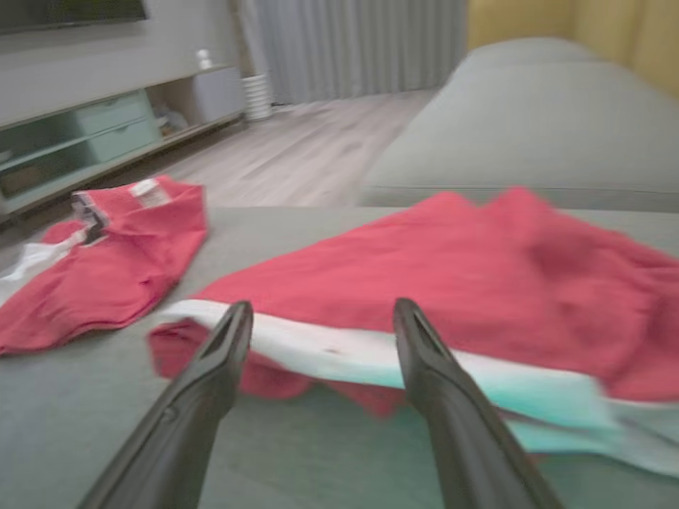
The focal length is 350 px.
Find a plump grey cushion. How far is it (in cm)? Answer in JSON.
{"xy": [545, 121], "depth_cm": 57.2}
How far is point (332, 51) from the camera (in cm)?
334.3
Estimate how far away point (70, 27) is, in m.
1.94
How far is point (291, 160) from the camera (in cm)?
197.0
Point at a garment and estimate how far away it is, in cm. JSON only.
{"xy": [89, 280], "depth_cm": 29.3}
